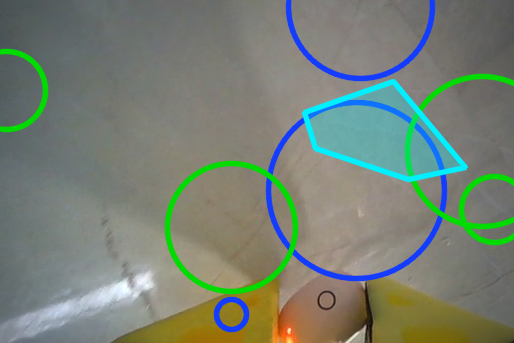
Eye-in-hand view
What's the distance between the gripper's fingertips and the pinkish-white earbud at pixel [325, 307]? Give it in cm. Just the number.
0.7
